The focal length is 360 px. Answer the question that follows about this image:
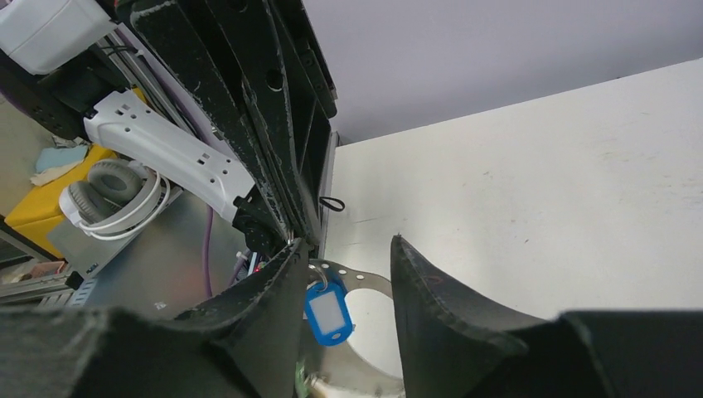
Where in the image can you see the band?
(373, 284)

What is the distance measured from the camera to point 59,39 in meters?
0.308

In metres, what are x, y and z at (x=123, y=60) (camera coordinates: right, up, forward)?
(-0.399, 0.248, 0.619)

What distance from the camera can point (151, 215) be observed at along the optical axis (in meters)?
0.710

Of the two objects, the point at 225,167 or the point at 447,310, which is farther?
the point at 225,167

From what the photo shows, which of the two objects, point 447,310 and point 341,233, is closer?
point 447,310

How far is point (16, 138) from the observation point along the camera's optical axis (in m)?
2.134

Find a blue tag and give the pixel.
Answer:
[329, 311]

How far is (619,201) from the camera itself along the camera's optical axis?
0.439 meters

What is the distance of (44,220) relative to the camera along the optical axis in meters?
1.943

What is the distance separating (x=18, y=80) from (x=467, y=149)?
1.882ft

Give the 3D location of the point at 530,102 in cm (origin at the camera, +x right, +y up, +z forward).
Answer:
(31.1, 17.4, 62.2)

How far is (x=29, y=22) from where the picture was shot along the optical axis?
30.0 cm

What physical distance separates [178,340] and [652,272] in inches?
18.66

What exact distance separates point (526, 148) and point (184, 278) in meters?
0.592

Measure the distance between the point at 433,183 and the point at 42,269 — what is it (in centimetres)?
262.2

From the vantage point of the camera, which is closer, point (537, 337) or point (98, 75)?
point (537, 337)

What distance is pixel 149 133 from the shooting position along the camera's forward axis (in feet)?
1.378

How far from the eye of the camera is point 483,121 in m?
0.626
